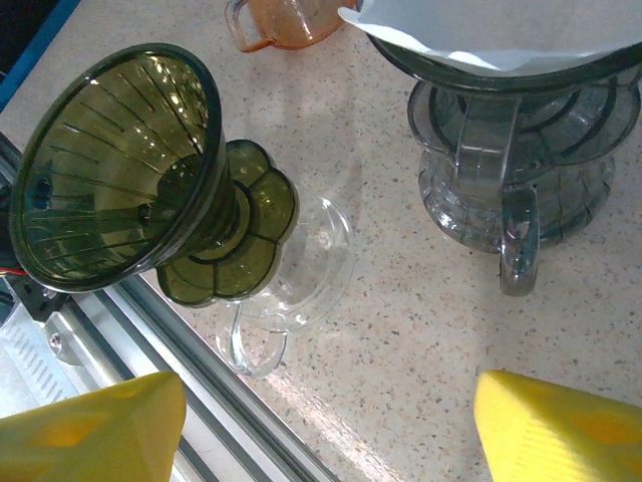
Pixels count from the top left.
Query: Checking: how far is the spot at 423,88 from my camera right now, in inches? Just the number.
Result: 7.5
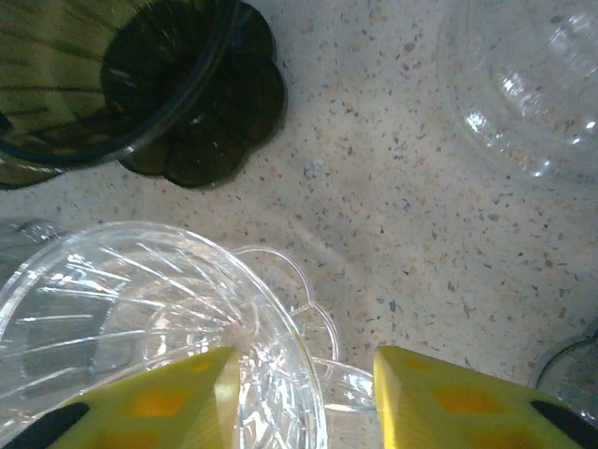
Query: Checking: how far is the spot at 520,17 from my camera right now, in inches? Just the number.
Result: 6.2
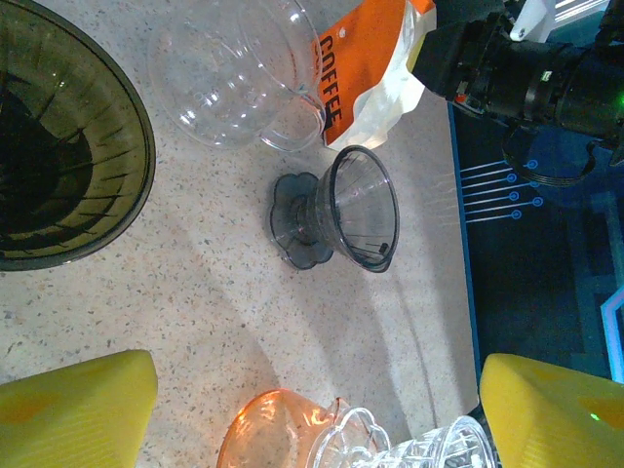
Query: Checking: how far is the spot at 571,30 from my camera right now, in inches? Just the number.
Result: 27.4
